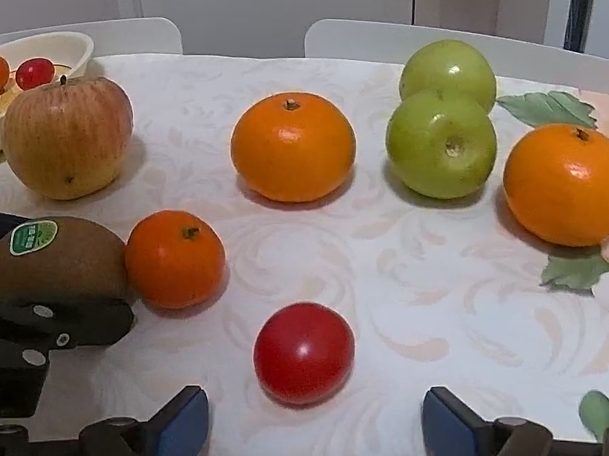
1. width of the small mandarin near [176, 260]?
About 3.9 cm.
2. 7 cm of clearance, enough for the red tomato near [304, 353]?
Yes.
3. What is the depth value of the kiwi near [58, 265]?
About 17.5 cm.
